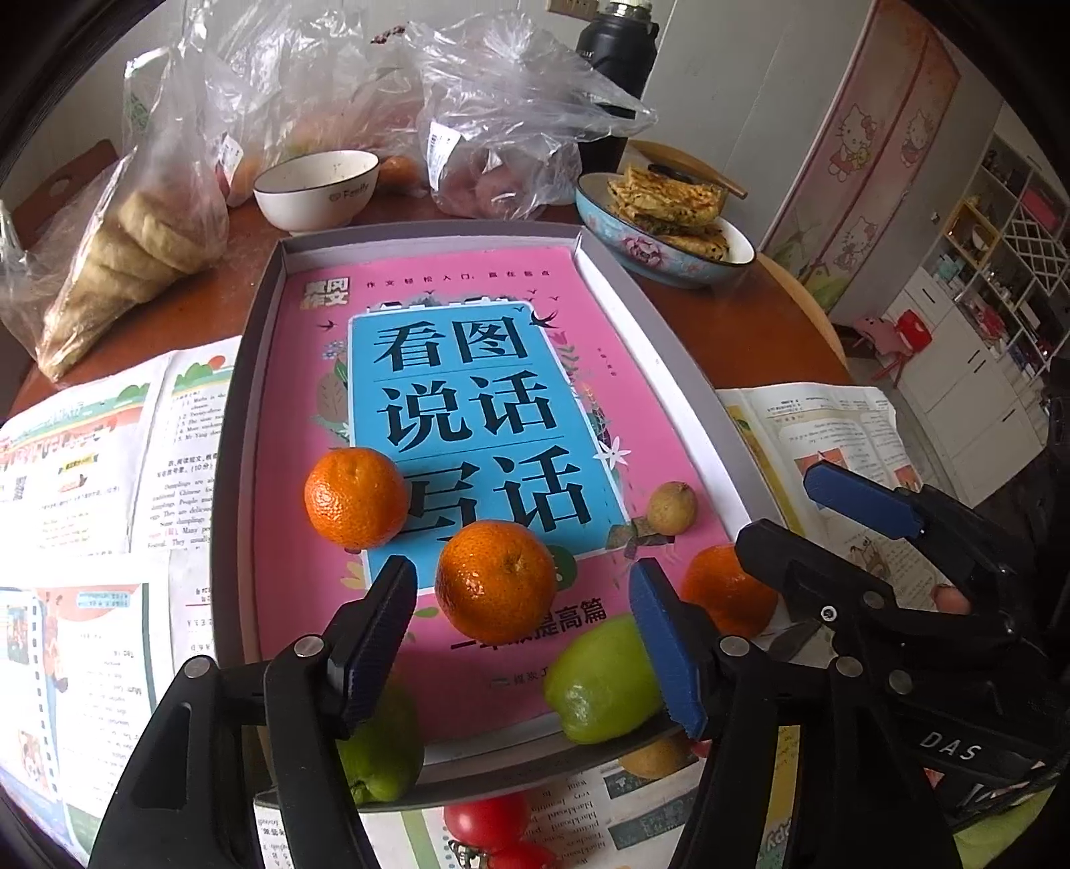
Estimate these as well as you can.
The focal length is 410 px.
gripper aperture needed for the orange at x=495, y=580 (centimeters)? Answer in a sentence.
The real width of the orange at x=495, y=580 is roughly 3.9 centimeters.
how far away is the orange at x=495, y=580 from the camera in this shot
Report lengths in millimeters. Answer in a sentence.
The distance between the lens and the orange at x=495, y=580 is 122 millimeters.
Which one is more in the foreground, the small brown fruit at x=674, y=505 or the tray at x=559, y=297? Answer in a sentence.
Comparing the small brown fruit at x=674, y=505 and the tray at x=559, y=297, the smaller distance from the camera belongs to the small brown fruit.
